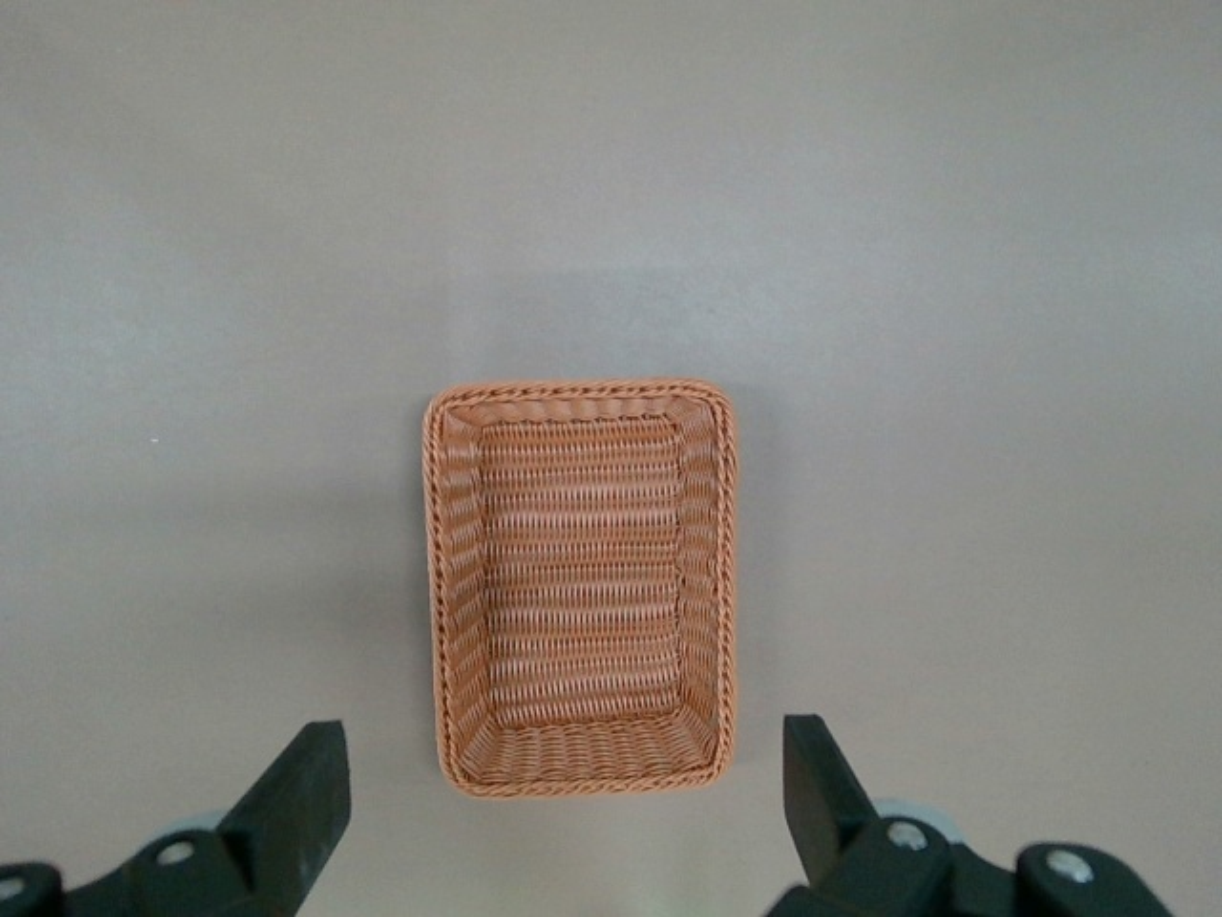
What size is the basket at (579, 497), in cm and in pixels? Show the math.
True span ~ 34.3 cm
Edge pixels: (577, 383), (588, 791)
Apparent span = sqrt((588 - 577)**2 + (791 - 383)**2) = 408 px
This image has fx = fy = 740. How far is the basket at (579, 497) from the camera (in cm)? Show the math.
Distance = focal length * true span / apparent span = 740 * 34.3 / 408 = 62.2 cm
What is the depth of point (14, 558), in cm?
61.7
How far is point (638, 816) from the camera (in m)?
0.675
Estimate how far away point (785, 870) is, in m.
0.689
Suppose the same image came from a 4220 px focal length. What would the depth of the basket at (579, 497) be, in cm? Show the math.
Distance = focal length * true span / apparent span = 4220 * 34.3 / 408 = 354.8 cm
